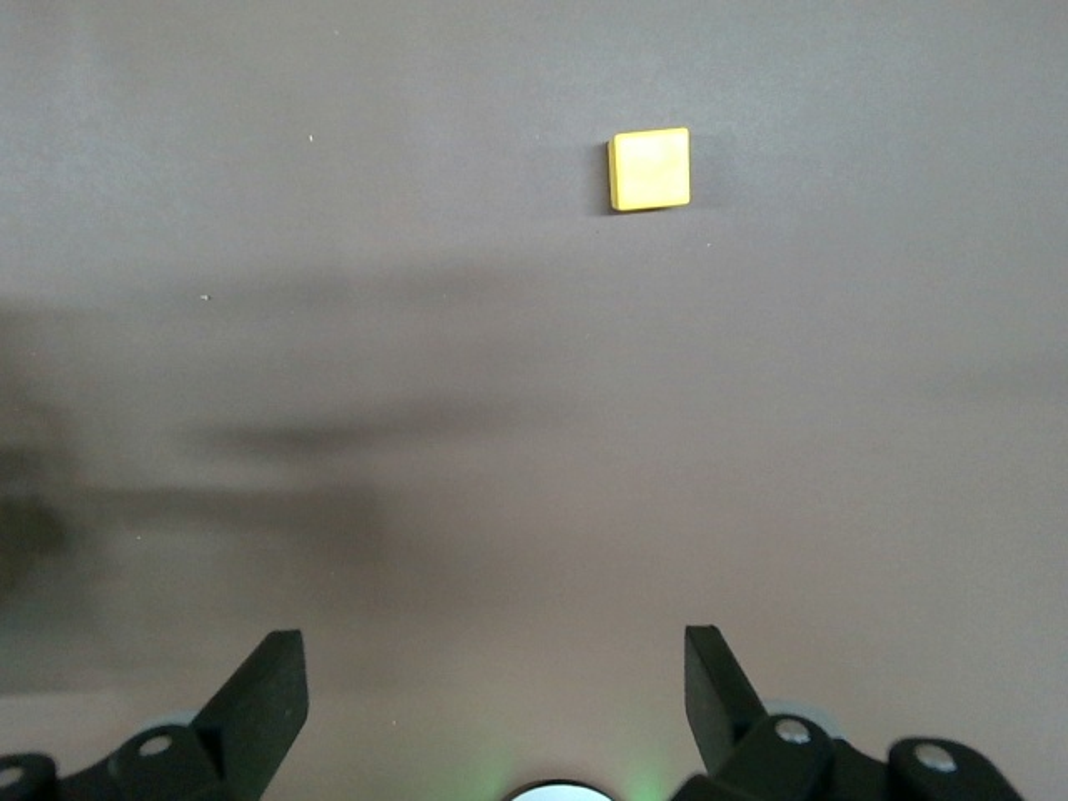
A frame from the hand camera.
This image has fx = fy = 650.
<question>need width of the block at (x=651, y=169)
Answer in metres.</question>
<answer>0.057</answer>
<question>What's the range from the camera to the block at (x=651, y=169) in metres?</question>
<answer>0.449</answer>
